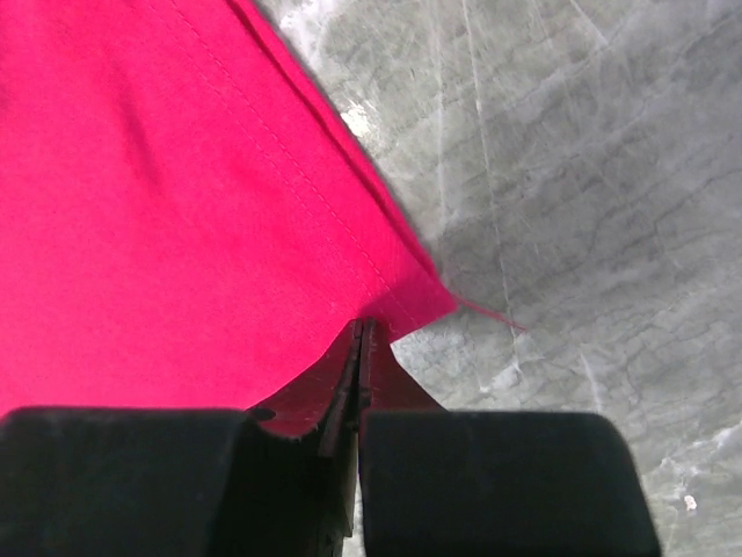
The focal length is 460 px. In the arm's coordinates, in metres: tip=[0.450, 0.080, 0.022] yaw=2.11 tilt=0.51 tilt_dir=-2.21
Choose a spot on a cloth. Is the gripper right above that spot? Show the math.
Cloth: at (199, 225)
Spot straight below the gripper: (368, 323)
Gap right in the image: about -0.056 m
Gap up in the image: about 0.033 m
Image right, in the arm's axes = (cos(yaw), sin(yaw)) = (cos(2.11), sin(2.11)) = (-0.513, 0.858)
Image up, in the arm's axes = (-sin(yaw), cos(yaw)) = (-0.858, -0.513)
Move = gap right * image right + gap up * image up = -0.056 * (-0.513, 0.858) + 0.033 * (-0.858, -0.513) = (0.000, -0.065) m
Target = tip + move = (0.450, 0.080) + (0.000, -0.065) = (0.450, 0.015) m
Length of the move = sqrt(0.000^2 + (-0.065)^2) = 0.065 m
Lined up (within 0.02 m)? 0.065 >= 0.02, so no
